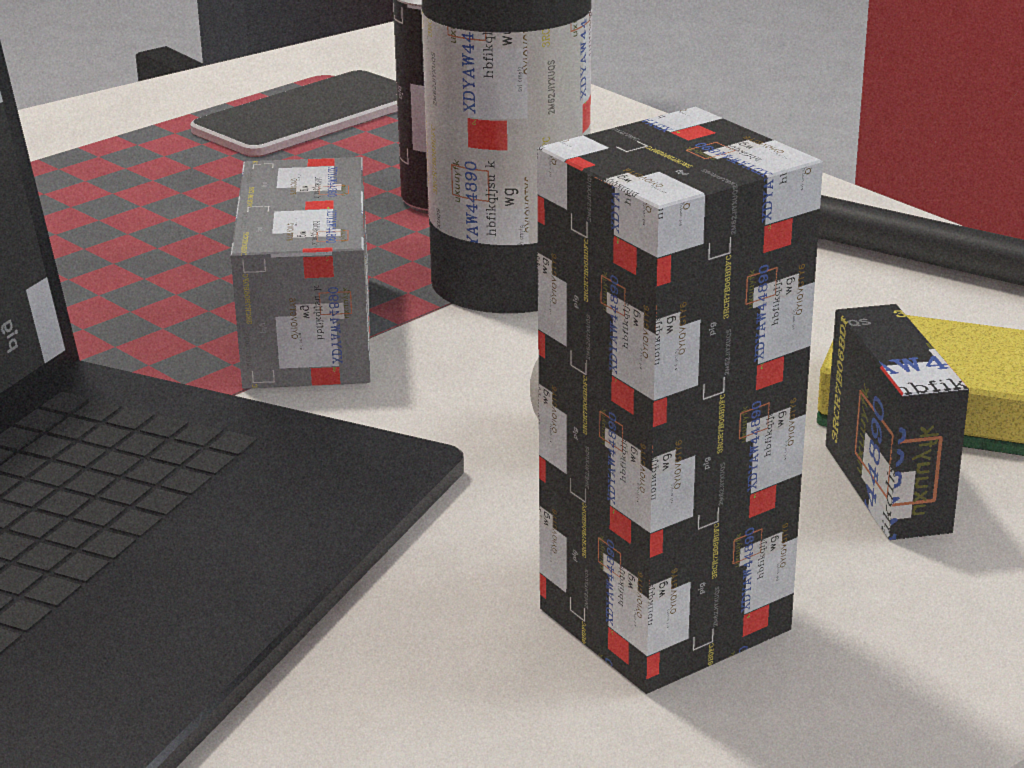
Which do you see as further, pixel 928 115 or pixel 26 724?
pixel 928 115

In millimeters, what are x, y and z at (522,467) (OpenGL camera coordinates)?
(5, -38, -879)

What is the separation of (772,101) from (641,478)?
262.5 centimetres

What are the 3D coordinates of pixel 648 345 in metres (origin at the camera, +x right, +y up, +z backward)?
(0.047, 0.013, -0.660)

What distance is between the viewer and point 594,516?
2.365ft

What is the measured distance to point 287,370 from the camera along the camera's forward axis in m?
0.95

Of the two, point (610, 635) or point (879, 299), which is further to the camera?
point (879, 299)

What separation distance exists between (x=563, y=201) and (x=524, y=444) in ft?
0.78

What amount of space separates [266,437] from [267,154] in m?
0.40

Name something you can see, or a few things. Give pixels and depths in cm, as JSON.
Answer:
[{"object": "box", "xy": [896, 421], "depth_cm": 79.6}]

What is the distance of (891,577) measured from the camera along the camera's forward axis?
79.5 cm

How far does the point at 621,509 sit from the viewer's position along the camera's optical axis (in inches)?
27.70

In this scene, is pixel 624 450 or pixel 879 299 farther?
pixel 879 299

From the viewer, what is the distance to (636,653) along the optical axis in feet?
2.37

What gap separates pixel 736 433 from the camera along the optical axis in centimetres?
69.8

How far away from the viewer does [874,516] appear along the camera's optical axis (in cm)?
83.4

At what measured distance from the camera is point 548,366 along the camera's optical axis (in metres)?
0.72

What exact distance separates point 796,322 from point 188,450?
0.31m
